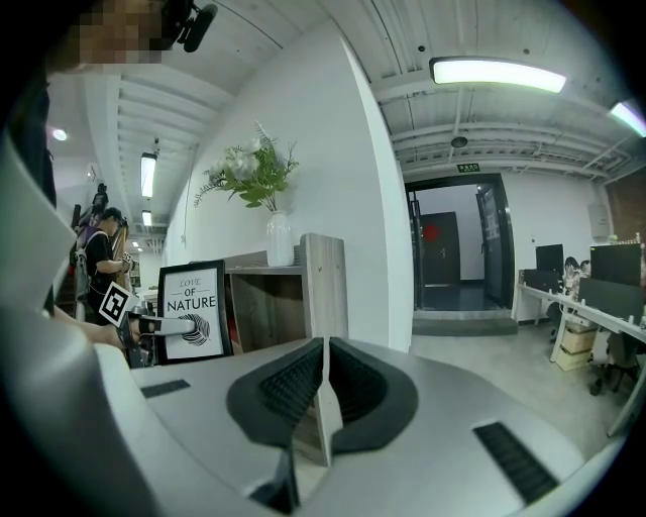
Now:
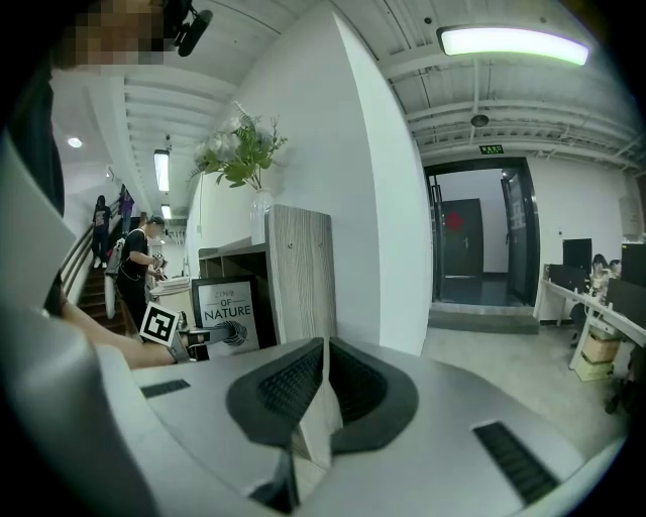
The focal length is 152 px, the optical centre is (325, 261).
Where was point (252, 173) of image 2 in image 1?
[269, 195]
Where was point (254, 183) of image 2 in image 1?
[269, 204]
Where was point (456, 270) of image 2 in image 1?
[435, 279]
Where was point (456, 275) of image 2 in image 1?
[435, 284]
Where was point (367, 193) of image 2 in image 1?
[378, 224]
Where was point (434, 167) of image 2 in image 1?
[414, 183]
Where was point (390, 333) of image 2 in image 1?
[393, 340]
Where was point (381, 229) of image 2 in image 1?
[388, 254]
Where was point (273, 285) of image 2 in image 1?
[308, 306]
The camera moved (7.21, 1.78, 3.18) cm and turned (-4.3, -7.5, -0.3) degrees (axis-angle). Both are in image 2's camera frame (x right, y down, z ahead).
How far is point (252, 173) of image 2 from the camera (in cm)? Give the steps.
In image 1: (269, 195)
Lens distortion: too large to triangulate
Depth by eye: about 27.7 cm
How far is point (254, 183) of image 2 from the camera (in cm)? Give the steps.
In image 1: (269, 204)
Lens distortion: too large to triangulate
Depth by eye: about 30.3 cm
